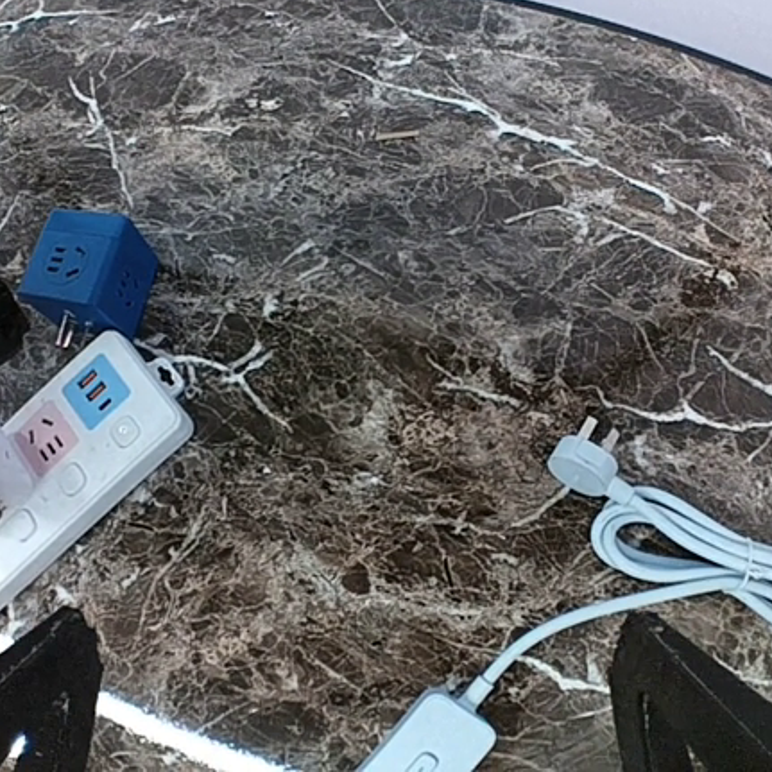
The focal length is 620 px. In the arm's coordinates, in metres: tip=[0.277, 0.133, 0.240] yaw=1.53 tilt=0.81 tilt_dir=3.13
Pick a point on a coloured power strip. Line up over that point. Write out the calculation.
Coloured power strip: at (104, 423)
Where the gripper would land: (377, 597)
Offset right in the picture ≈ -0.150 m
Offset up in the picture ≈ 0.090 m
Picture right, in the arm's axes = (cos(yaw), sin(yaw)) = (cos(1.53), sin(1.53)) = (0.041, 0.999)
Picture up, in the arm's axes = (-sin(yaw), cos(yaw)) = (-0.999, 0.041)
Move = offset right * picture right + offset up * picture up = -0.150 * (0.041, 0.999) + 0.090 * (-0.999, 0.041) = (-0.096, -0.146) m
Target = tip + move = (0.277, 0.133) + (-0.096, -0.146) = (0.181, -0.013) m
Length of the move = sqrt((-0.096)^2 + (-0.146)^2) = 0.175 m
Lined up before the move (within 0.02 m)? 0.175 >= 0.02, so no
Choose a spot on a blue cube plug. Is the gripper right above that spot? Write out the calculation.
Blue cube plug: at (92, 269)
Where the gripper would land: (377, 597)
Offset right in the picture ≈ -0.156 m
Offset up in the picture ≈ 0.171 m
Picture right, in the arm's axes = (cos(yaw), sin(yaw)) = (cos(1.53), sin(1.53)) = (0.041, 0.999)
Picture up, in the arm's axes = (-sin(yaw), cos(yaw)) = (-0.999, 0.041)
Move = offset right * picture right + offset up * picture up = -0.156 * (0.041, 0.999) + 0.171 * (-0.999, 0.041) = (-0.177, -0.149) m
Target = tip + move = (0.277, 0.133) + (-0.177, -0.149) = (0.100, -0.016) m
Length of the move = sqrt((-0.177)^2 + (-0.149)^2) = 0.231 m
Lined up (within 0.02 m)? 0.231 >= 0.02, so no
